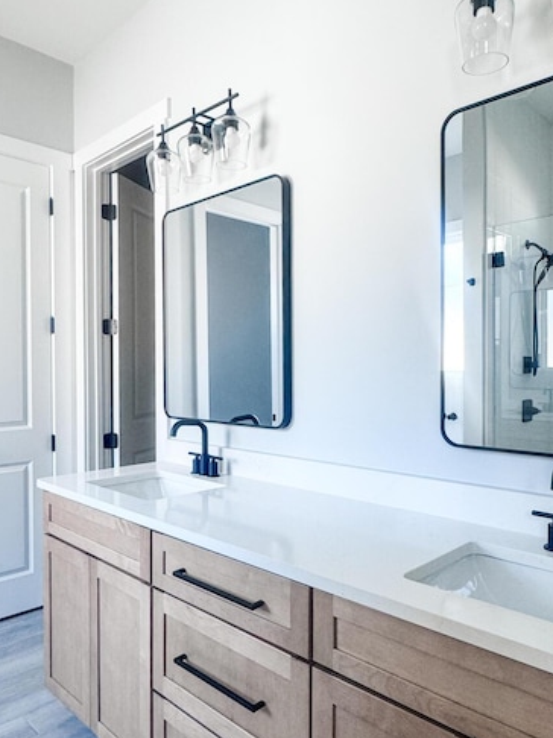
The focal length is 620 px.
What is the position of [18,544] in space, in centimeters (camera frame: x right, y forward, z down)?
(-132, 321, 92)

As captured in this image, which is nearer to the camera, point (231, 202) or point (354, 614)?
point (354, 614)

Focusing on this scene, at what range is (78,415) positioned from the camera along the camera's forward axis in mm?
3398

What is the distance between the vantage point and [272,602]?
4.07 feet

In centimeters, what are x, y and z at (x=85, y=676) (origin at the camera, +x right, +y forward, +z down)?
(-61, 191, 99)

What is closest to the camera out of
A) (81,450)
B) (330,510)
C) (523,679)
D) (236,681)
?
(523,679)

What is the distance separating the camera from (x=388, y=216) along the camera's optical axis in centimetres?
182

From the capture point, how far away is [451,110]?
168 centimetres

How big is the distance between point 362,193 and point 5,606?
2.68 metres

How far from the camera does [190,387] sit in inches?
101

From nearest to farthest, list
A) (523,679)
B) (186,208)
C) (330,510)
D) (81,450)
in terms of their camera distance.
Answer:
(523,679) < (330,510) < (186,208) < (81,450)

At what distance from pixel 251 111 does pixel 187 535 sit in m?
1.55

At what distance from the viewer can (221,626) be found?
54.3 inches

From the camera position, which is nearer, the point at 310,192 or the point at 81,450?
the point at 310,192

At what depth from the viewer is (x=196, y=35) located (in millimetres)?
2651

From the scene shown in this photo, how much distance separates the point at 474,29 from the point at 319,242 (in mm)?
714

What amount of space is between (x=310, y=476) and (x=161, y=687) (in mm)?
762

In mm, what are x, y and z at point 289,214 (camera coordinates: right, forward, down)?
(51, 2140, -486)

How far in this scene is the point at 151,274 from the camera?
12.7 ft

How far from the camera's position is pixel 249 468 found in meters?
2.20

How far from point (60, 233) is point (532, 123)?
261 cm

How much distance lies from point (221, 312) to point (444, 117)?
3.46ft

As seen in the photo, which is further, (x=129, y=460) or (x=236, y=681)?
(x=129, y=460)
